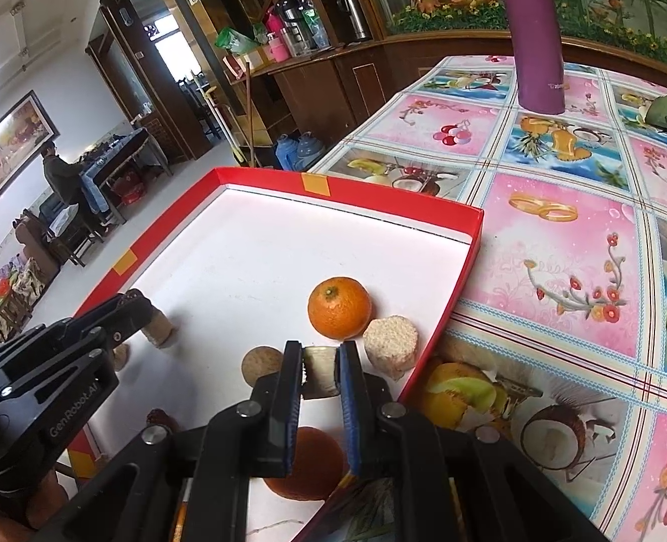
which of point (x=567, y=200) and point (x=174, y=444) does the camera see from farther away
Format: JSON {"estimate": "point (x=567, y=200)"}
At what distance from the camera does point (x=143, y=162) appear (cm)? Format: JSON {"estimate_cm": 340.1}
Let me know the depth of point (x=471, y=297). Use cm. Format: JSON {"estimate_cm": 15.8}
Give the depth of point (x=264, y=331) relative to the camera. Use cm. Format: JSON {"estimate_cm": 17.4}
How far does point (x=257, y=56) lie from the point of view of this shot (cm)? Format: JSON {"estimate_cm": 146.0}
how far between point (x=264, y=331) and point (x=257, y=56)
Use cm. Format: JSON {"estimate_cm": 187.4}
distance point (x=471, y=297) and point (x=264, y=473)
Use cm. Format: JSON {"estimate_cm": 13.8}
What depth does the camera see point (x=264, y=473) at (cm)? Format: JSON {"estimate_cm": 6.0}
